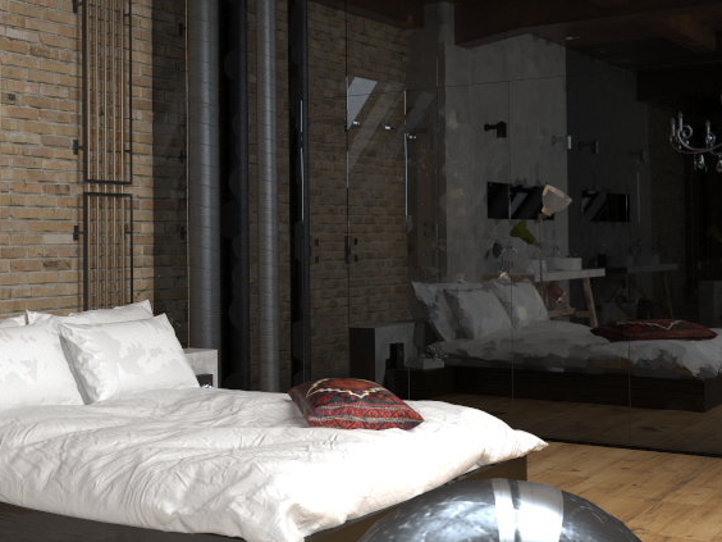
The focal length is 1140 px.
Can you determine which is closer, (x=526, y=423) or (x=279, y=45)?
(x=526, y=423)

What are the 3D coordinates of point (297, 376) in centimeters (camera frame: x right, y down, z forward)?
(-41, 67, 724)

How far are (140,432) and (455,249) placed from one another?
9.58 ft

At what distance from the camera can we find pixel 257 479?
3540 mm

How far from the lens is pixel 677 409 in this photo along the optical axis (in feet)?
19.8

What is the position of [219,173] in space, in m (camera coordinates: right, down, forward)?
(-0.95, -0.65, 7.52)

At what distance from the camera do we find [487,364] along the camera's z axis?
21.6 ft

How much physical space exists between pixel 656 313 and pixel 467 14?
1.99 m

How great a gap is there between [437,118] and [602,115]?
3.24 feet

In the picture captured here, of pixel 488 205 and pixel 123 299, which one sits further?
pixel 488 205

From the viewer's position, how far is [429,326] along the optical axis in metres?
6.75

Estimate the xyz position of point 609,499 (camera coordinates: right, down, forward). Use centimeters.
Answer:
(105, 96, 496)

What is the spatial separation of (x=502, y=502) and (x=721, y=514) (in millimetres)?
4010

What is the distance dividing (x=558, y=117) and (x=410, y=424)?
8.55 feet

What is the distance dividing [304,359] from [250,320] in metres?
0.48

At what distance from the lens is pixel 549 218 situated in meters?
6.35

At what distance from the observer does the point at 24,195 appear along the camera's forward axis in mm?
5445

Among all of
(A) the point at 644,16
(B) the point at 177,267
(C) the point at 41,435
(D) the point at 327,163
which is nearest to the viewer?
(C) the point at 41,435

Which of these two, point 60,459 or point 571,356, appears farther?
point 571,356

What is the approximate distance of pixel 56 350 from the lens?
4879 mm

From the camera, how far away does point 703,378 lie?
19.6 feet

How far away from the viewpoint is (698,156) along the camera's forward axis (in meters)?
5.94

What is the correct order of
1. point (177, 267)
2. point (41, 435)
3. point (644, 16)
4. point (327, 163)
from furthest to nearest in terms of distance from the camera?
point (327, 163) → point (177, 267) → point (644, 16) → point (41, 435)
